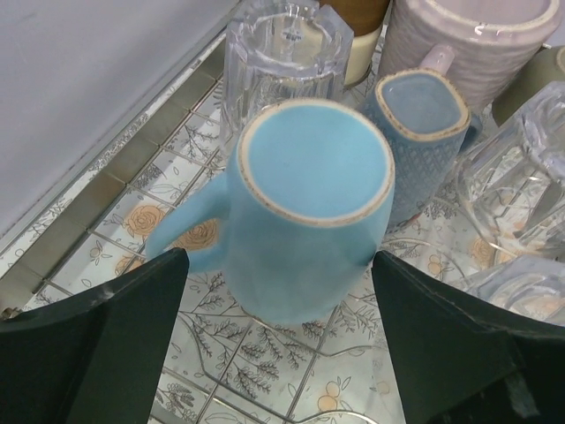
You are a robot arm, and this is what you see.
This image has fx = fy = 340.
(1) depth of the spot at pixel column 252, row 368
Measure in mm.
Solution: 229 millimeters
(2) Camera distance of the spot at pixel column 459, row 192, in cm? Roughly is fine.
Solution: 20 centimeters
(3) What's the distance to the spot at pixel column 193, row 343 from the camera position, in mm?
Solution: 234 millimeters
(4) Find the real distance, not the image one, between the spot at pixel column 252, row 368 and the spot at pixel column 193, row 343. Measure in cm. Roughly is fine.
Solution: 4 centimeters
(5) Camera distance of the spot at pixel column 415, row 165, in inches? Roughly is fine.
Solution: 6 inches
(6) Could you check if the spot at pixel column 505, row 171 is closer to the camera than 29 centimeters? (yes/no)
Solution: Yes
